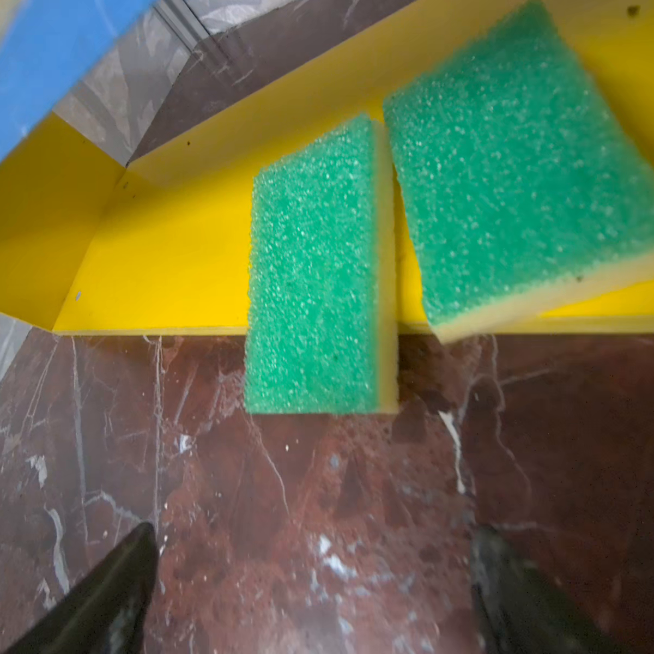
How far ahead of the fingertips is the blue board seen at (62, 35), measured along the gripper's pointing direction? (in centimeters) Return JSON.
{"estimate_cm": 1.5}

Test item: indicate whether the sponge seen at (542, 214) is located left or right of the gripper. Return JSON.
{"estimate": "right"}

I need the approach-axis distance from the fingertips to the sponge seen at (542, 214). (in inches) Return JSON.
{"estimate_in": 2.1}

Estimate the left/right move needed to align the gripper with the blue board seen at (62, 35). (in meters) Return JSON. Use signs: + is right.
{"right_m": -0.040}

